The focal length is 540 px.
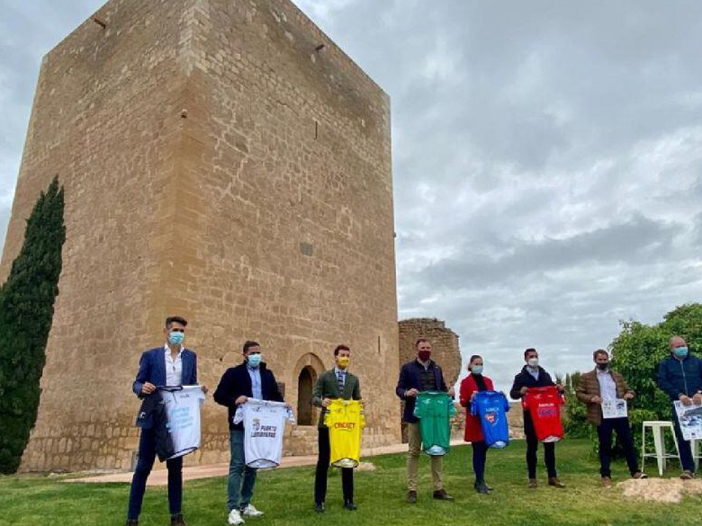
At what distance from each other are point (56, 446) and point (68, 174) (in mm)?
6251

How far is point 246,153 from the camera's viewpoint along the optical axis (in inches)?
472

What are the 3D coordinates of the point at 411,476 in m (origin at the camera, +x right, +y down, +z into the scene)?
(0.61, 2.15, 5.34)

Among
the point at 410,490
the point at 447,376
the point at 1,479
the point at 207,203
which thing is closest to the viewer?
the point at 410,490

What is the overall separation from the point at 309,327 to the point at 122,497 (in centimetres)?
692

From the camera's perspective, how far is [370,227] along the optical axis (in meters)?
15.4

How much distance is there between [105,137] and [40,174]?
3.01 metres

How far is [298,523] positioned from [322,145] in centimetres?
1120

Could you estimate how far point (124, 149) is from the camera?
1199 centimetres

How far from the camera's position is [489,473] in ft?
23.8

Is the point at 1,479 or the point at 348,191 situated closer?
the point at 1,479

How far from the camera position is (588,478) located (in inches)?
253

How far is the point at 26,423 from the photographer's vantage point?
35.9ft

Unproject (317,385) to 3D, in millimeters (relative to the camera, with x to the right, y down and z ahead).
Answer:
(-325, 1204, 5302)

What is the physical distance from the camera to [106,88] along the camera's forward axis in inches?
522

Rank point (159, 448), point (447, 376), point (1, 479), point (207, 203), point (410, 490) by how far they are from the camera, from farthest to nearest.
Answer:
point (447, 376) > point (207, 203) > point (1, 479) > point (410, 490) > point (159, 448)

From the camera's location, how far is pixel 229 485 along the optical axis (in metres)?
4.70

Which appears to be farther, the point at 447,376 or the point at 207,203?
the point at 447,376

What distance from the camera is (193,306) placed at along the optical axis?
10.1m

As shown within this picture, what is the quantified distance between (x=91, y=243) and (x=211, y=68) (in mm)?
4453

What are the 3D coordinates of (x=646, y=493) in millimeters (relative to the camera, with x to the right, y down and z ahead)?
(2949, 2299, 5130)

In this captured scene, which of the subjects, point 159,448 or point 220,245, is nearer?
point 159,448

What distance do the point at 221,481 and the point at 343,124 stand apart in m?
10.9
